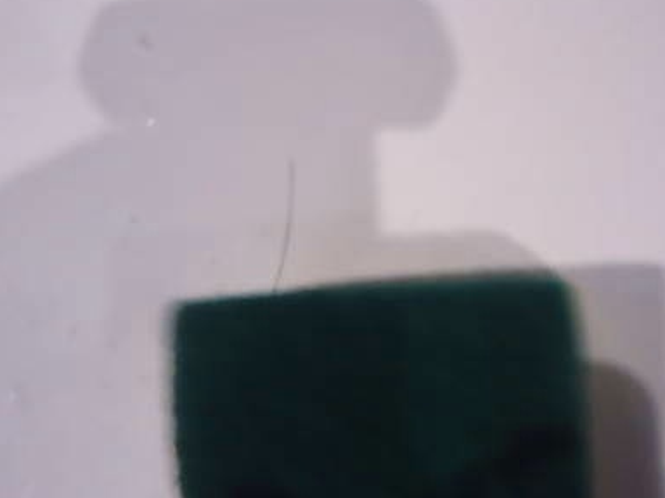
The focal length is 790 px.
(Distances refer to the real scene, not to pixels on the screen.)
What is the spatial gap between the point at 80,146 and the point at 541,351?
0.396 ft

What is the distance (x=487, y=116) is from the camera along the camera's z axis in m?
0.156

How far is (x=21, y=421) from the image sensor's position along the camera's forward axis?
0.598 ft

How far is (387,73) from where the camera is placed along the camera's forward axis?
166 mm

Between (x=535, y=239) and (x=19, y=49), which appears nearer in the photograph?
(x=535, y=239)

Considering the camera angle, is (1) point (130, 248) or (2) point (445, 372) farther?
(1) point (130, 248)

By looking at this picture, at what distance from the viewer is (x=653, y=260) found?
0.456 feet

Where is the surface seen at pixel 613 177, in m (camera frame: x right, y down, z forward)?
(0.051, -0.013, 0.144)

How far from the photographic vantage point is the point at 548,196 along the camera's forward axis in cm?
14.8

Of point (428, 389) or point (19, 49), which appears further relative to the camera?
point (19, 49)

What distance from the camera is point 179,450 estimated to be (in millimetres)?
143

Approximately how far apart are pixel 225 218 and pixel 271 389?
49 mm

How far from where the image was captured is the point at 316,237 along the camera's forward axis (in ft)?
0.539

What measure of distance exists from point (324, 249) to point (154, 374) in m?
0.047

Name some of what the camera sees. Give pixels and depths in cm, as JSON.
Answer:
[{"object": "sponge", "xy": [378, 422], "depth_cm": 13.1}]

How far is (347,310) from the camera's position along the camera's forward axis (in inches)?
5.32

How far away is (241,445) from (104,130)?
0.091 meters

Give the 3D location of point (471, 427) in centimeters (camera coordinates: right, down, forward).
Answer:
(2.3, 3.0, 12.9)
